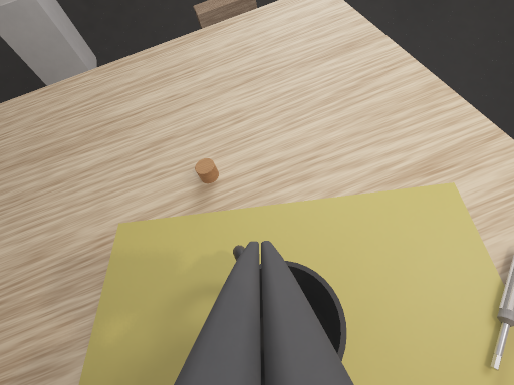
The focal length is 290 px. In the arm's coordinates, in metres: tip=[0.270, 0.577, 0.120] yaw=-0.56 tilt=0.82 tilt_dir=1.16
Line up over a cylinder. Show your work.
Cylinder: at (207, 170)
Going straight down, the gripper lands at: (286, 309)
Gap right in the picture ≈ -0.081 m
Gap up in the picture ≈ 0.156 m
Picture right, in the arm's axes = (cos(yaw), sin(yaw)) = (cos(-0.56), sin(-0.56)) = (0.847, -0.531)
Picture up, in the arm's axes = (-sin(yaw), cos(yaw)) = (0.531, 0.847)
Move = gap right × picture right + gap up × picture up = -0.081 × (0.847, -0.531) + 0.156 × (0.531, 0.847) = (0.014, 0.175) m
Target = tip + move = (0.270, 0.577) + (0.014, 0.175) = (0.284, 0.752) m
Length of the move = √(0.014² + 0.175²) = 0.176 m
Lined up before moving (within 0.02 m)? 0.176 ≥ 0.02, so no
